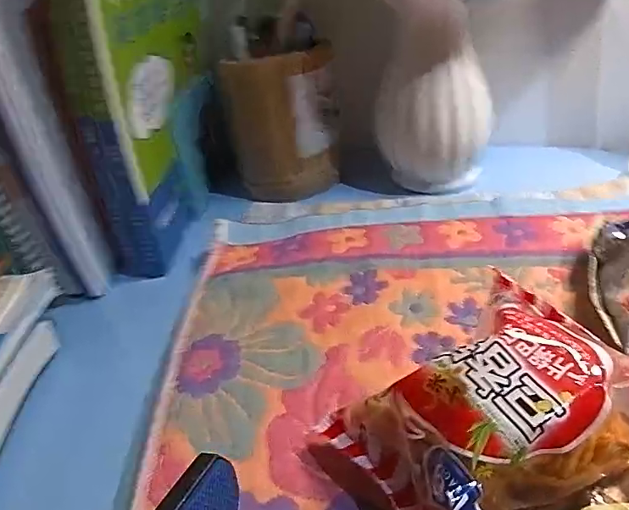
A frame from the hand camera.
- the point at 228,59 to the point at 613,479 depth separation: 25.0 cm.
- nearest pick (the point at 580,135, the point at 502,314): The point at 502,314.
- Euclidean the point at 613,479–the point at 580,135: 38.9 cm.
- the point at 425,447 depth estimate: 16.2 cm.
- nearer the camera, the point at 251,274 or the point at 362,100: The point at 251,274.
